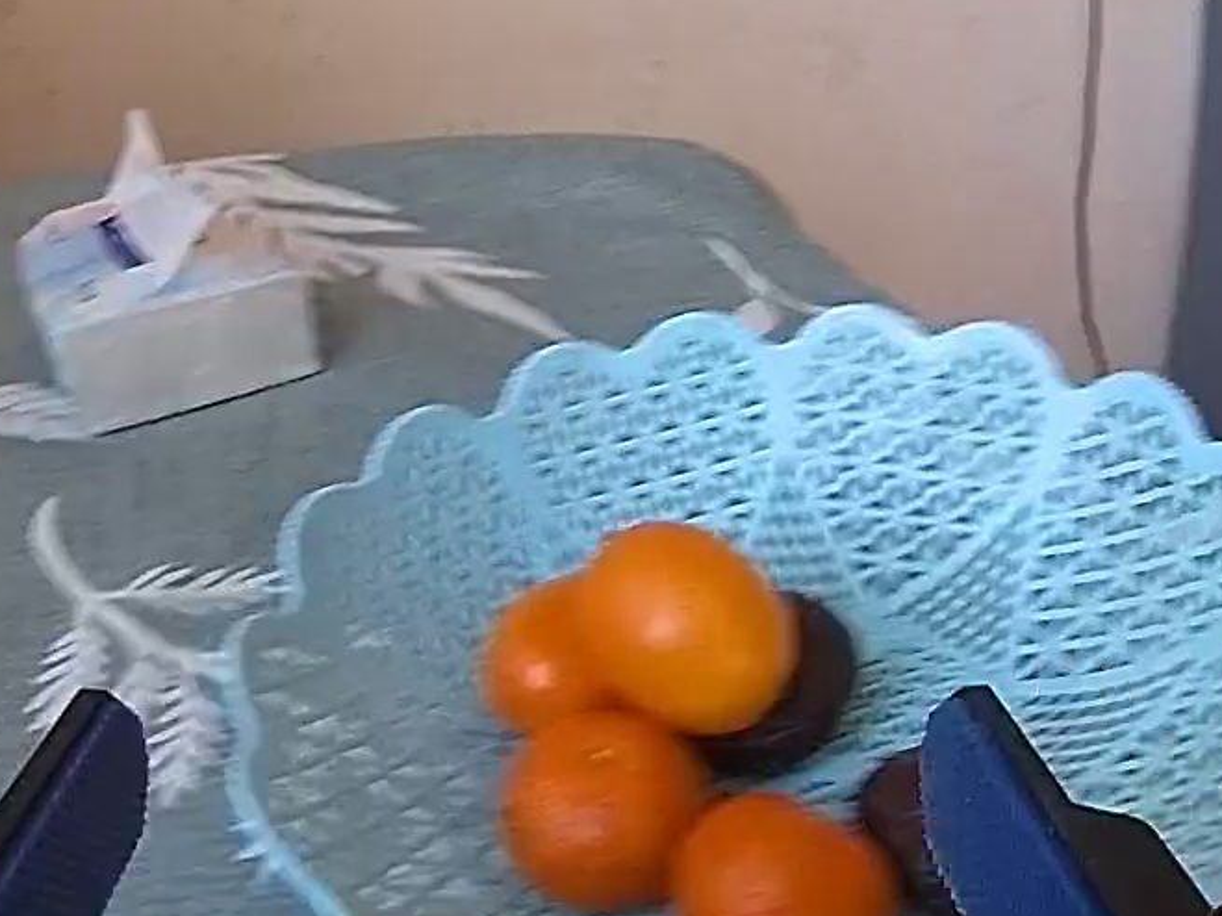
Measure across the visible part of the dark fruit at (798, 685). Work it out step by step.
Physical span ≈ 3.7 cm
Edges: (741, 775), (839, 622)
Span in pixels = √((839 − 741)² + (775 − 622)²) = 182 px
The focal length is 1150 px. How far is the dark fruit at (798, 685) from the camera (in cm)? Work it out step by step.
Distance = focal length × physical span / span in pixels = 1150 × 3.7 / 182 = 23.4 cm
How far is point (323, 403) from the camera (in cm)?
39.3
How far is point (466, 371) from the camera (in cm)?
41.3
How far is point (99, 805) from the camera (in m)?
0.10
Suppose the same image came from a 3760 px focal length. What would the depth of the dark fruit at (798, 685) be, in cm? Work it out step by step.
Distance = focal length × physical span / span in pixels = 3760 × 3.7 / 182 = 76.4 cm
